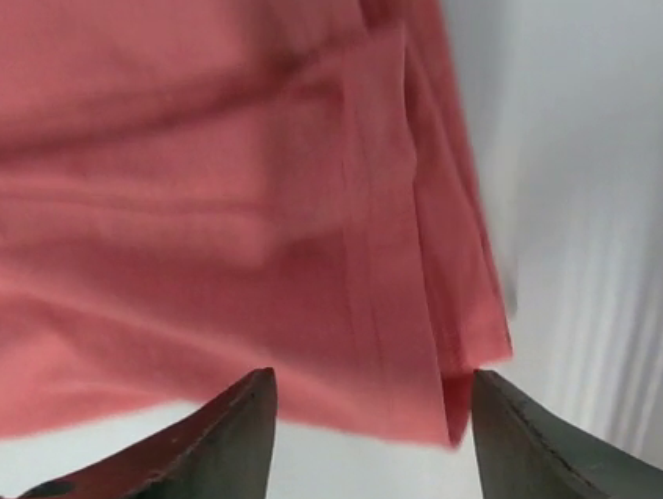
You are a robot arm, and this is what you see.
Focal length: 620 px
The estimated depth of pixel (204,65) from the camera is 6 in.
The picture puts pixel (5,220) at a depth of 7 in.
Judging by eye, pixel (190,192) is 7 in from the camera.
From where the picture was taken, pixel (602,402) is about 8 in away.
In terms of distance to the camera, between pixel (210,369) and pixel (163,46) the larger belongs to pixel (210,369).
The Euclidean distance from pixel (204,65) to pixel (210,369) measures 3 in.
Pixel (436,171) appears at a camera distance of 6 in.
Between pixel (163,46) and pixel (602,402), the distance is 7 in.
